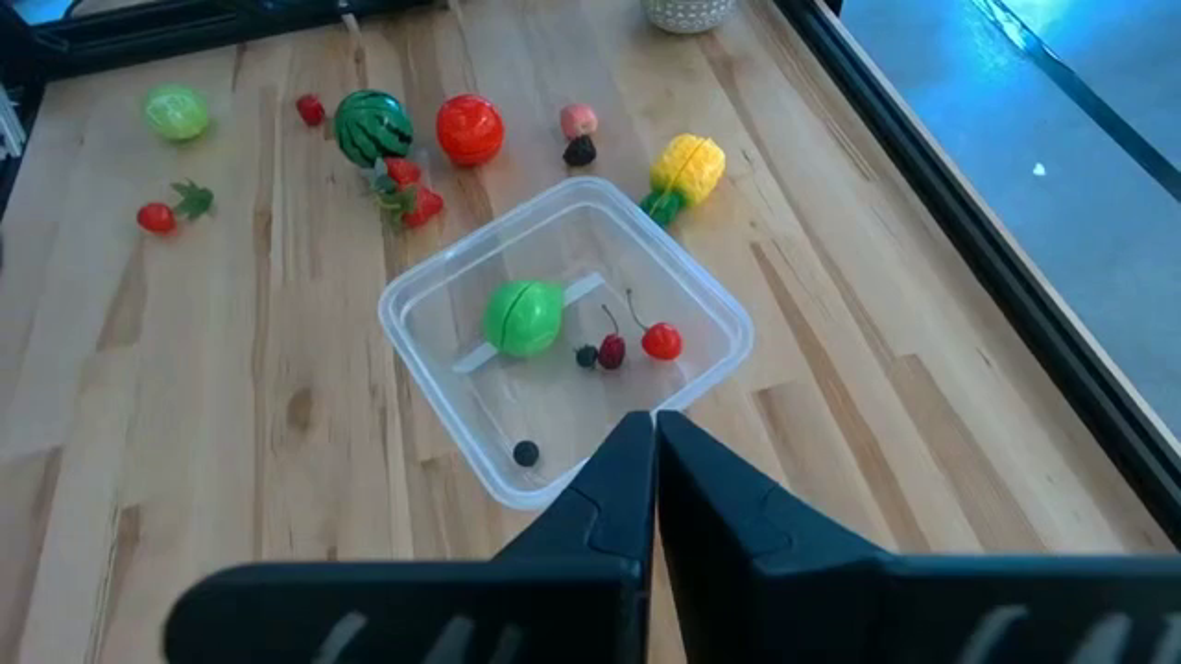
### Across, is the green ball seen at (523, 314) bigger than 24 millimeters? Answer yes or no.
yes

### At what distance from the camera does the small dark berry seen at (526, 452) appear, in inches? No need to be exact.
14 inches, roughly.

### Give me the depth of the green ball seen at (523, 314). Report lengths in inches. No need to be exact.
15 inches or so.

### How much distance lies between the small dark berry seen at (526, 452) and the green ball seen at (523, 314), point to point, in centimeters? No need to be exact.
Roughly 9 centimeters in a straight line.

